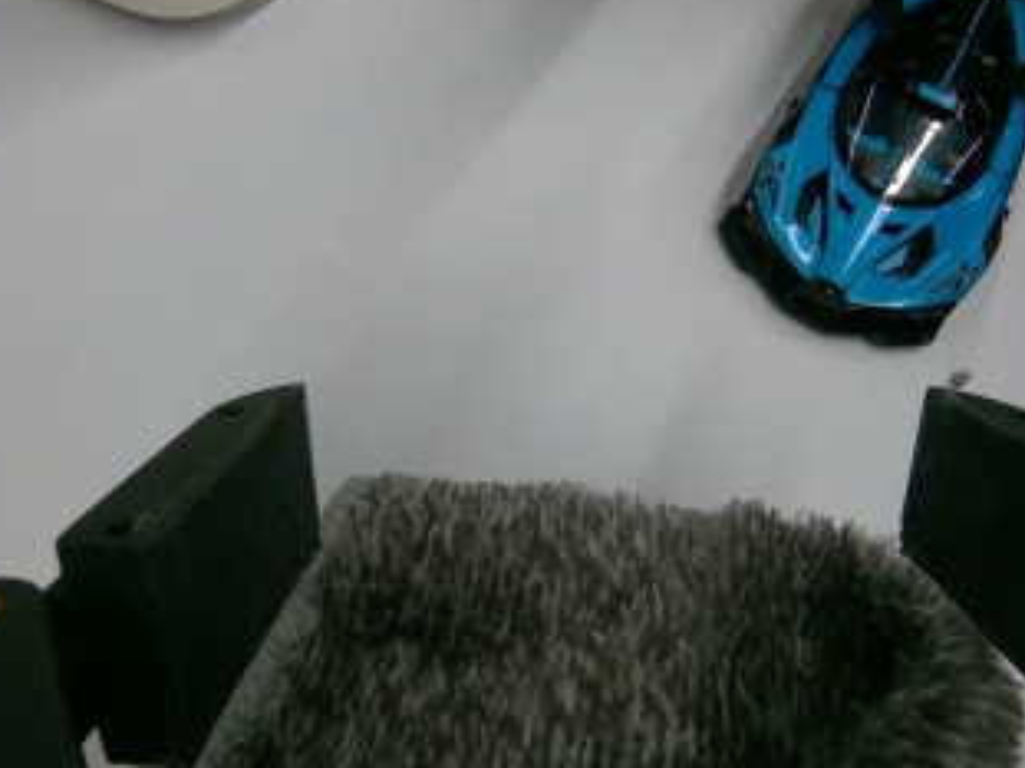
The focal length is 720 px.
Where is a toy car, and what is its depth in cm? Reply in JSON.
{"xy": [868, 212], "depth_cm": 19.2}
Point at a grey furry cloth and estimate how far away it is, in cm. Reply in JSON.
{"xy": [525, 624], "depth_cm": 11.8}
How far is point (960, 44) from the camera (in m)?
0.210
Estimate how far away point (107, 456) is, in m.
0.166
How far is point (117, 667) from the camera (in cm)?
6.2
